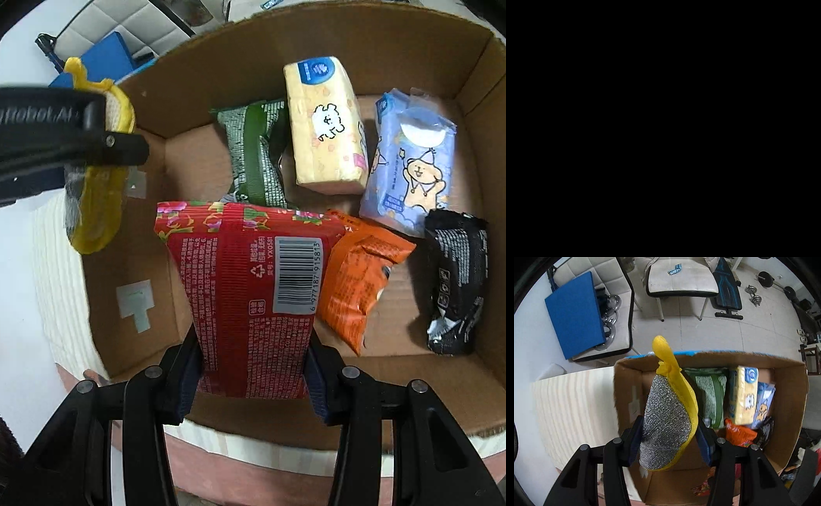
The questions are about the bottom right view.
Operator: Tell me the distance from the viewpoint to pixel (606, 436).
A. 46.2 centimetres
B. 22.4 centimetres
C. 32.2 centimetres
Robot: B
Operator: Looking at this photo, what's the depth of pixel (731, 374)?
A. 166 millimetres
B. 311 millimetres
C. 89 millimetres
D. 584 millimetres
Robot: A
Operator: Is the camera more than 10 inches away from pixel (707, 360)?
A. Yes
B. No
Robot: B
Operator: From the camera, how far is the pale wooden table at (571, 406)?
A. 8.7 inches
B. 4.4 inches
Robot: A
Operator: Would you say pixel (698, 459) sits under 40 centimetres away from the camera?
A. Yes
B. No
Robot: A
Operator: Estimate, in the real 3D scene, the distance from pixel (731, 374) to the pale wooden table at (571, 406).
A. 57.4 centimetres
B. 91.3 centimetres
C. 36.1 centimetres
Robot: C
